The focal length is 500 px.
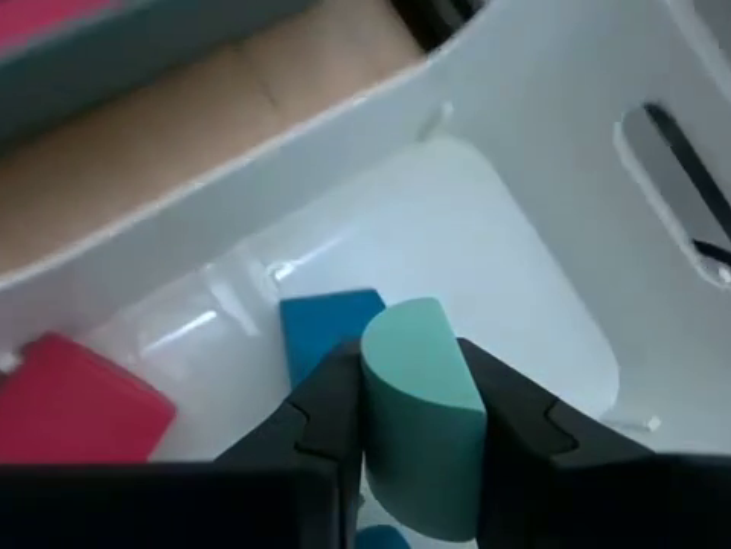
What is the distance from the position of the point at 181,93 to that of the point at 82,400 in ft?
0.327

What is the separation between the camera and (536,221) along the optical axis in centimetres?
17.8

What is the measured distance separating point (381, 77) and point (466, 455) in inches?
5.72

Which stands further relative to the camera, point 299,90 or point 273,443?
point 299,90

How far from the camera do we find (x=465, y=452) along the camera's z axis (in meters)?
0.075

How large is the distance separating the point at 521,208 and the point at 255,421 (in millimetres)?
118

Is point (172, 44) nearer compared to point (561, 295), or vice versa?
point (172, 44)

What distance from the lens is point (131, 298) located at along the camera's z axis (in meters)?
0.141

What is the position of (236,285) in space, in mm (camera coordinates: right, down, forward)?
(-40, 4, 151)

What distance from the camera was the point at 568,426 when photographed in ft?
0.222

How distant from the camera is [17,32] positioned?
0.435ft

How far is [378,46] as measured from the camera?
182mm

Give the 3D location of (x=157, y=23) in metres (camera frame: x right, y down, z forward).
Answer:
(-0.051, -0.062, 0.120)

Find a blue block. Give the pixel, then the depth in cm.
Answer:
[325,327], 14.0 cm

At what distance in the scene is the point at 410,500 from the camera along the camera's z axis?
0.080 metres

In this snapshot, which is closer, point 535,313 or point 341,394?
point 341,394

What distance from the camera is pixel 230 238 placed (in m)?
0.150

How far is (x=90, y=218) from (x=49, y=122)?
29 millimetres
